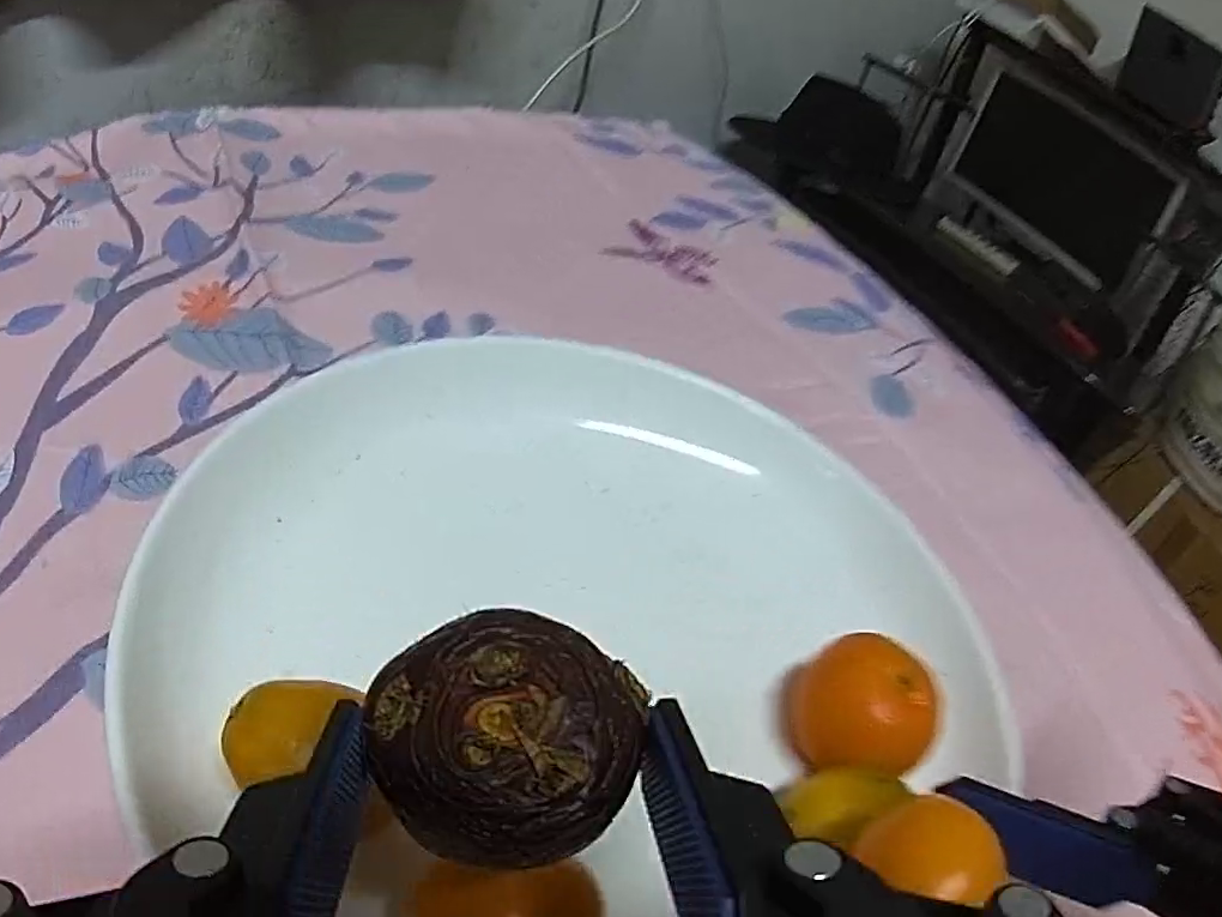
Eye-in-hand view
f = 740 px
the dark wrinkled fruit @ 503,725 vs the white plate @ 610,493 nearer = the dark wrinkled fruit
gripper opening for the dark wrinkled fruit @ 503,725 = 4.3 cm
